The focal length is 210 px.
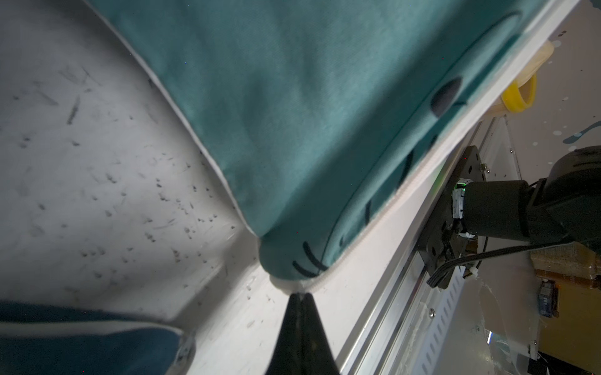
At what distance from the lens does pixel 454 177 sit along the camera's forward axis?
0.27 metres

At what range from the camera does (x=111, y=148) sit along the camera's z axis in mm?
85

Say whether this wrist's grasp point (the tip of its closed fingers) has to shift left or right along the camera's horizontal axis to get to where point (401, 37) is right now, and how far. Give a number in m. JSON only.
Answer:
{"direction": "right", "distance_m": 0.031}

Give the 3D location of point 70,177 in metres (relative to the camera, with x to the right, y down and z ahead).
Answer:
(-0.086, -0.002, 0.079)

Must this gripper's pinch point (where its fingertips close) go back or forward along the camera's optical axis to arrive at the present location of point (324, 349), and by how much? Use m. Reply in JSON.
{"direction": "back", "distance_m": 0.031}

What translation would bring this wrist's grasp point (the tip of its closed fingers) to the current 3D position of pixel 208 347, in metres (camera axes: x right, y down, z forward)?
(-0.046, 0.028, 0.012)

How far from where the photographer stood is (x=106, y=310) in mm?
85

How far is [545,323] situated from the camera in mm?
548

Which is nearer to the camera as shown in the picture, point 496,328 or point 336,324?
point 336,324

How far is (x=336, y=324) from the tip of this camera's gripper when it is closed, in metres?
0.08

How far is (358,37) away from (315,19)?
1.4 centimetres

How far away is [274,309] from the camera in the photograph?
0.13m

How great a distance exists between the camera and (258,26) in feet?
0.21

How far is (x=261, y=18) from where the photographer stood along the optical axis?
0.07 meters

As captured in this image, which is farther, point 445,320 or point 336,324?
point 445,320

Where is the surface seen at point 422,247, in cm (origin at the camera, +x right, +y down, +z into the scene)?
(12.9, 6.2, 22.1)

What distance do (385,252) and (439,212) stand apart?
99 mm

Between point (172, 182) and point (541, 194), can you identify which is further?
point (541, 194)

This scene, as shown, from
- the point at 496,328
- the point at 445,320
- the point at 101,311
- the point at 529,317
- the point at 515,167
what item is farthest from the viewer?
the point at 529,317

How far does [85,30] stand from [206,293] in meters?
0.12

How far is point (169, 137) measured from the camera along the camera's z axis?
3.76 inches

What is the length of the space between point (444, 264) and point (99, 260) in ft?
0.94

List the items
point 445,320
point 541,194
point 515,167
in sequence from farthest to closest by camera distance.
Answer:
point 515,167, point 445,320, point 541,194

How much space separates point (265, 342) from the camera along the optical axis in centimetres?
12.5

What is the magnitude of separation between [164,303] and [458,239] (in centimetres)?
29.1

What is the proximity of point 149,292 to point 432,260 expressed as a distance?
0.25 meters

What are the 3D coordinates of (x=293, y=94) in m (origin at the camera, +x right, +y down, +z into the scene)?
(-0.002, -0.028, 0.071)
